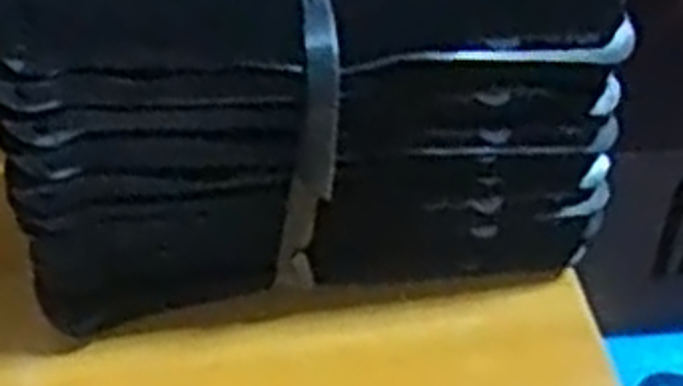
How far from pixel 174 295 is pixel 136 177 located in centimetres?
5.8

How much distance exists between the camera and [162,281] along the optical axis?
44.9 cm

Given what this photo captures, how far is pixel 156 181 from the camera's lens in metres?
0.42

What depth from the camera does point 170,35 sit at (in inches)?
15.99

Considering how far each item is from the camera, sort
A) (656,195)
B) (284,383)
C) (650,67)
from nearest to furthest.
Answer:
(284,383)
(650,67)
(656,195)

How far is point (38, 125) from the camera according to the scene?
1.294 ft

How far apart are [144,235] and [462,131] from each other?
0.379 feet

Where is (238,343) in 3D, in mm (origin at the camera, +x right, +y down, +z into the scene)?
(-38, 55, 458)

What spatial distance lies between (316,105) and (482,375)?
116 mm

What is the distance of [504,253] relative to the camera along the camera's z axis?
48.0 centimetres

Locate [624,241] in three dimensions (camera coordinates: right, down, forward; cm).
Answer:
(21.9, 3.7, 99.8)

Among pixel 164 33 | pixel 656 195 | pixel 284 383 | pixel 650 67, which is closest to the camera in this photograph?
pixel 164 33

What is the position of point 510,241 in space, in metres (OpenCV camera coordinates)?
(0.063, 0.018, 0.479)

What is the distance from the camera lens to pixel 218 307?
0.46 m

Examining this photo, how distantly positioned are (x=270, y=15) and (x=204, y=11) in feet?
0.07

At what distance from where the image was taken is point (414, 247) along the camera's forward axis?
46.8cm

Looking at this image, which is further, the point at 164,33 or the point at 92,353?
the point at 92,353

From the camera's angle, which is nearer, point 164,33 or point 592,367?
point 164,33

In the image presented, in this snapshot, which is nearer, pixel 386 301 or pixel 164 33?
pixel 164 33

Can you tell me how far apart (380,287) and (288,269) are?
38 millimetres

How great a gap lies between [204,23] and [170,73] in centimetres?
2.9

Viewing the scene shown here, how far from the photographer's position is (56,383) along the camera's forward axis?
448 millimetres

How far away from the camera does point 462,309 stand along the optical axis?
0.47 metres
